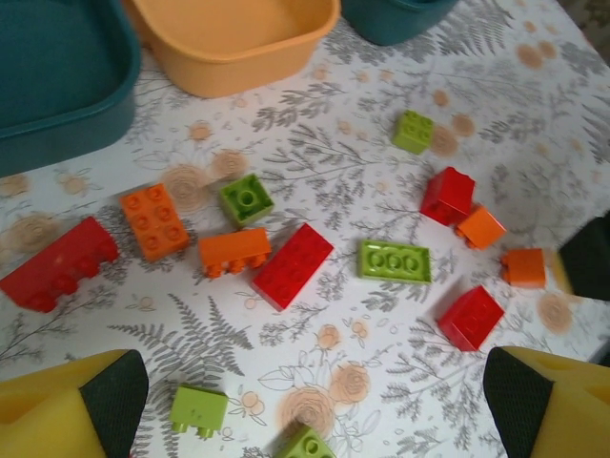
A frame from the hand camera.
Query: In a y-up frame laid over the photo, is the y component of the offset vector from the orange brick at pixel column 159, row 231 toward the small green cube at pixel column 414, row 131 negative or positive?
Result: positive
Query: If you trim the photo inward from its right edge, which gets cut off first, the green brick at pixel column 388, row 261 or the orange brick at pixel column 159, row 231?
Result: the green brick
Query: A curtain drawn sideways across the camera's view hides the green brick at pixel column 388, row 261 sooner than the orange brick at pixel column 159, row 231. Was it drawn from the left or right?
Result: right
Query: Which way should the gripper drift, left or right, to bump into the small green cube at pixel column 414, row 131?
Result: right
